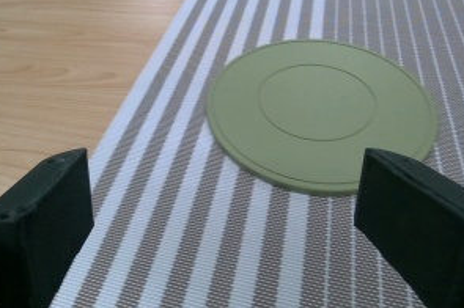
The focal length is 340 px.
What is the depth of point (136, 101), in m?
0.281
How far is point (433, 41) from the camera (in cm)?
29.1
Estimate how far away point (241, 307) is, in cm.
17.0
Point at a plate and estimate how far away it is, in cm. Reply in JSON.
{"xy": [321, 115], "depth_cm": 24.3}
